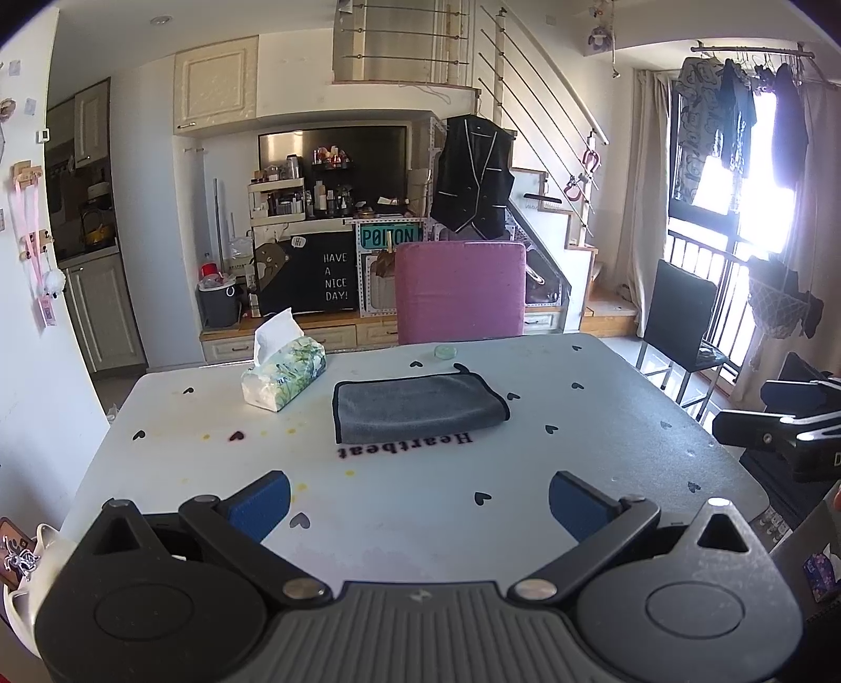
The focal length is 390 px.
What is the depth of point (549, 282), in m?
2.461
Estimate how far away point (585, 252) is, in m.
2.380
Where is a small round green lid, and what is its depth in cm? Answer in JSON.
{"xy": [445, 351], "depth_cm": 89.6}
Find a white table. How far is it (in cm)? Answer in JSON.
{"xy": [605, 420], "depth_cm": 68.5}
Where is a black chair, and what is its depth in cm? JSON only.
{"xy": [680, 320], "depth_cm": 159.4}
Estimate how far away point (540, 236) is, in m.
2.261
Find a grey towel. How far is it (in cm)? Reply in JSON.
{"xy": [417, 406], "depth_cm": 70.4}
